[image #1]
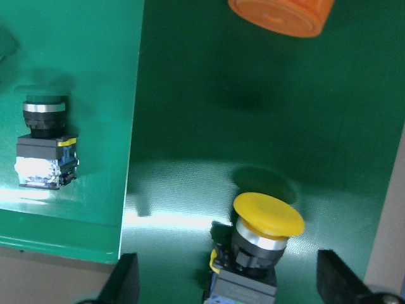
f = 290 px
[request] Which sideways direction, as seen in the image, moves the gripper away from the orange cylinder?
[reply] Left.
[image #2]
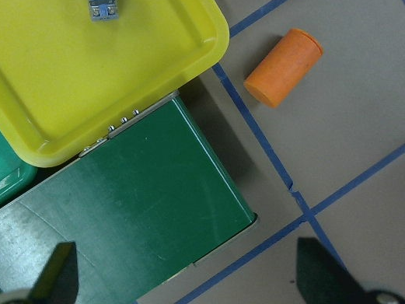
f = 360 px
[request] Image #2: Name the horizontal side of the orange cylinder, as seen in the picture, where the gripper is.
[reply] Left.
